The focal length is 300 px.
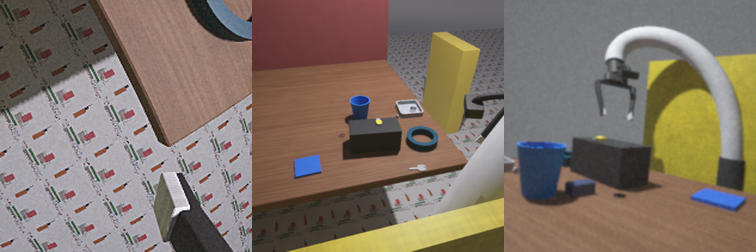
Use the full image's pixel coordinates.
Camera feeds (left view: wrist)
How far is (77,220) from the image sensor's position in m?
1.195

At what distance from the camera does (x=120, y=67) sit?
1.144 meters

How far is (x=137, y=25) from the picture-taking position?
25.3 cm

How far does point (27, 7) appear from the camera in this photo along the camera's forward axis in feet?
3.322

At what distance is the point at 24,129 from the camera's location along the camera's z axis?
108.0cm

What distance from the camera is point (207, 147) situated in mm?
1305

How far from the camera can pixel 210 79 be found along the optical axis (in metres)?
0.280

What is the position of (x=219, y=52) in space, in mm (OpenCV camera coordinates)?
(92, -68, 279)

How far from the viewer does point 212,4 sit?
0.801ft

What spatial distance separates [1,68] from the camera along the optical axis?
3.351 feet
